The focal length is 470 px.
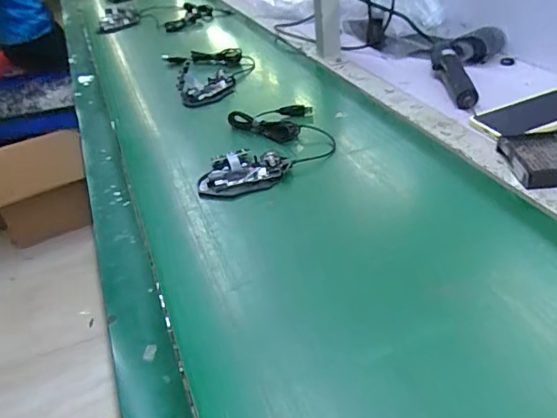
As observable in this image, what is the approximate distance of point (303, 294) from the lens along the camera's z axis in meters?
0.439

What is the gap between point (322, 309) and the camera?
42.2cm

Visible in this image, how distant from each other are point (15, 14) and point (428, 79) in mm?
1602

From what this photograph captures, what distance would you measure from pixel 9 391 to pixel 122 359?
1078 mm

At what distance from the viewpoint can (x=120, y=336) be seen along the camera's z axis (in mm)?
417

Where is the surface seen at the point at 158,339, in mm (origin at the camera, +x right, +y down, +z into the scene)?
(-105, 114, 413)

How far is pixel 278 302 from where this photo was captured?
0.437 m

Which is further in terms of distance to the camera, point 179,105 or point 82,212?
point 82,212

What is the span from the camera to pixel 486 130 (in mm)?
632

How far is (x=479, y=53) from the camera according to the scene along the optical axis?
2.716ft

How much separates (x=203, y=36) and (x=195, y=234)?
0.793 meters

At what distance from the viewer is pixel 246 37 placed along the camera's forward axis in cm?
117.1

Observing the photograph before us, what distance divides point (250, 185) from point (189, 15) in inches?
31.71

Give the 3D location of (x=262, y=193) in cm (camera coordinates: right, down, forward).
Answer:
(-1.9, -1.9, 57.5)

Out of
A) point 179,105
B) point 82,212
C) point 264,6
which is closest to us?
point 179,105

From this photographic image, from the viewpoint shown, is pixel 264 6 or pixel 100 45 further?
pixel 100 45

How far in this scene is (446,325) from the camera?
15.14 inches

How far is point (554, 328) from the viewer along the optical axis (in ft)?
1.227

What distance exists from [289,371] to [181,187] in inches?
11.73

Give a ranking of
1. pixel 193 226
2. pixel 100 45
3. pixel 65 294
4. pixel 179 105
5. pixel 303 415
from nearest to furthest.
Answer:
pixel 303 415 < pixel 193 226 < pixel 179 105 < pixel 100 45 < pixel 65 294

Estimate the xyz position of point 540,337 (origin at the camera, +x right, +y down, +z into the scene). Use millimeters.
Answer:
(205, 100, 369)

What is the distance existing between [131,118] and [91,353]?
78.1 centimetres

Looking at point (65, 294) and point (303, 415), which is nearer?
point (303, 415)
